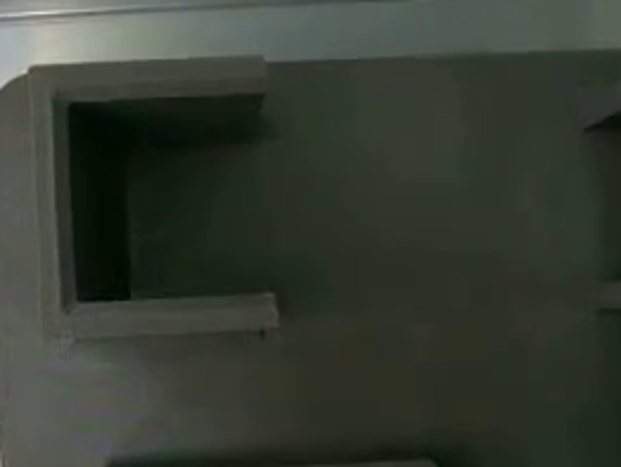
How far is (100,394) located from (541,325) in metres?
0.08

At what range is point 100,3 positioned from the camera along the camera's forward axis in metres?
0.18

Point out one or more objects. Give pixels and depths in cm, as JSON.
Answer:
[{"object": "fixture tray", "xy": [534, 432], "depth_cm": 17.2}]

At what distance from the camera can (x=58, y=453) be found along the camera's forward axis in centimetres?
16.2

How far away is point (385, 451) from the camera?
0.17 m

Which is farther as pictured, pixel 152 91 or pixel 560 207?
pixel 560 207

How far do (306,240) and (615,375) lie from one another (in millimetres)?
61

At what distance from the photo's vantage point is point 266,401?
0.548ft

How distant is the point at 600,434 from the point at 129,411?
0.281 feet

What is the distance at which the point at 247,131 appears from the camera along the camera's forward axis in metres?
0.16

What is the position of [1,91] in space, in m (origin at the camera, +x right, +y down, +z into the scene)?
(-0.056, -0.026, 0.167)

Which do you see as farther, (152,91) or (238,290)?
(238,290)

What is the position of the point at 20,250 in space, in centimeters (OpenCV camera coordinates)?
(-5.2, 0.3, 16.4)

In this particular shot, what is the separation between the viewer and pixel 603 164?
0.18 metres

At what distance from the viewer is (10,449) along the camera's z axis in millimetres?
161

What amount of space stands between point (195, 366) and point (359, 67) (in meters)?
0.06

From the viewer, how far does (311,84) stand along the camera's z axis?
0.567 feet
